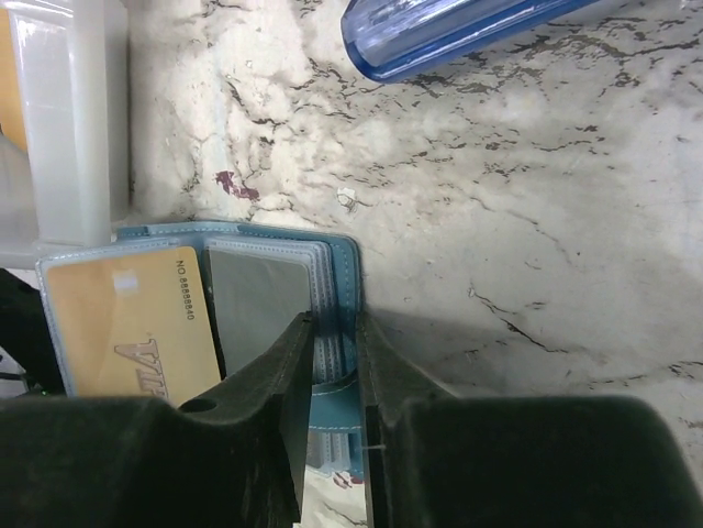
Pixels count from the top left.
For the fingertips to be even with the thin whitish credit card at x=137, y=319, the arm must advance 1.3 centimetres.
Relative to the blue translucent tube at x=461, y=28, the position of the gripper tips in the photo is lower.
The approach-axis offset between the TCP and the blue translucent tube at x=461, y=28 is 1.1 centimetres.
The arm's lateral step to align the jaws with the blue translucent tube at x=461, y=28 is 2.8 centimetres to the right.
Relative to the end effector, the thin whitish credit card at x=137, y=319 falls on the left.
